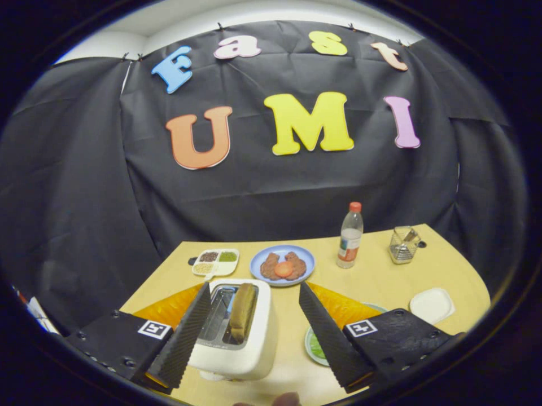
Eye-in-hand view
Which is farther away in this picture, the tomato slice at column 283, row 269 or the surface at column 169, row 189?
surface at column 169, row 189
Which is farther away in this picture, the white toaster at column 235, row 332 or the table at column 375, row 276?
table
Which is farther away in this picture, the surface at column 224, row 275 or the surface at column 277, row 246?
surface at column 277, row 246
Which is farther away in this picture, the surface at column 234, row 260 or the surface at column 285, row 186?
surface at column 285, row 186
How far from the white toaster at column 235, row 332 is the table at column 375, row 276? Give it in cm. Just the number.
45.7
What's the distance to the surface at column 205, row 259 from the camera position? Give it in cm. Just the number.
60.0
